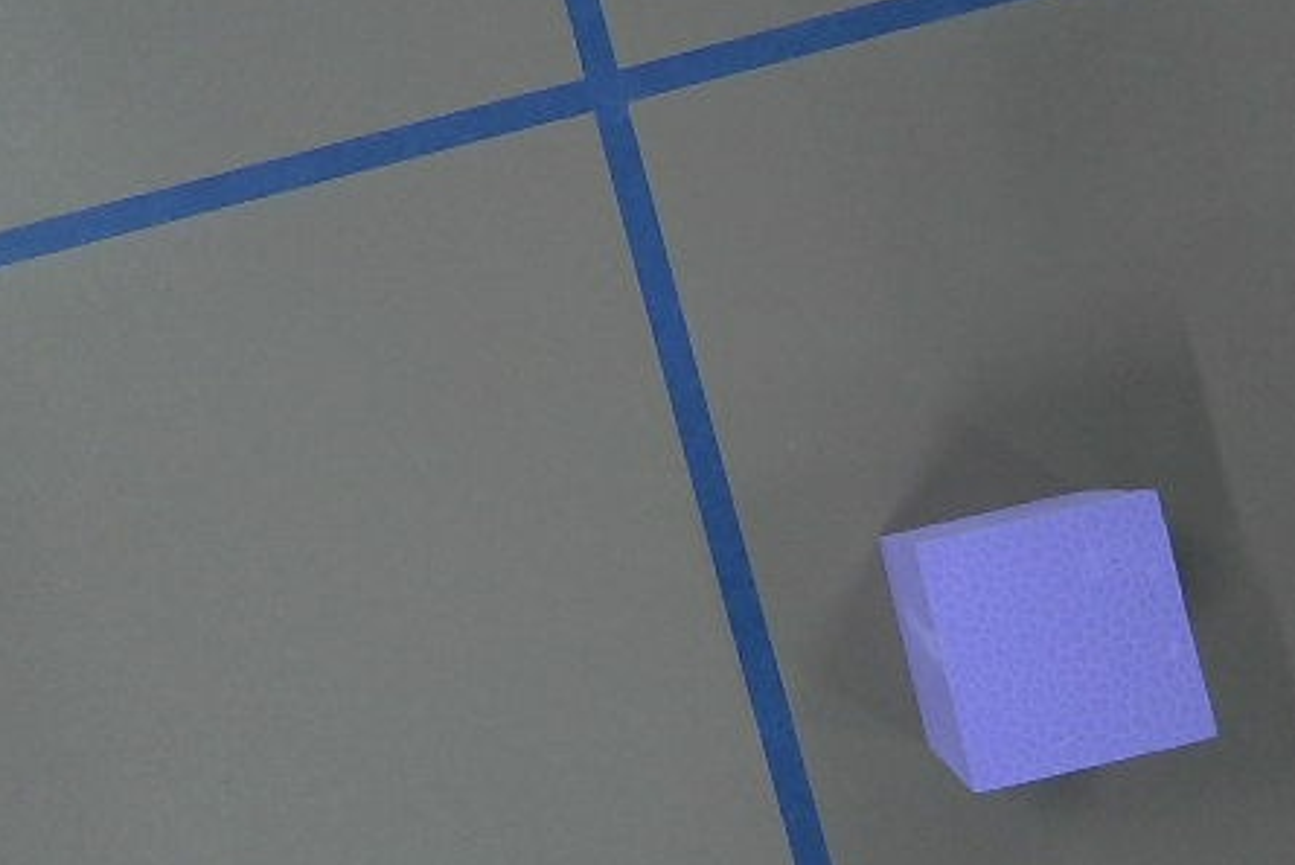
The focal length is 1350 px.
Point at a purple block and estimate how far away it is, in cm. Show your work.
Pixel: (1046, 633)
Edges: (1017, 507), (1079, 771)
Span in pixels = √((1079 − 1017)² + (771 − 507)²) = 271 px
True span ≈ 6.4 cm
Distance = focal length × true span / span in pixels = 1350 × 6.4 / 271 = 31.9 cm
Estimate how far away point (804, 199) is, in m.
0.396
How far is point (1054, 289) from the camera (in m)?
0.395
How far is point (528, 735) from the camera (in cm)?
38.7
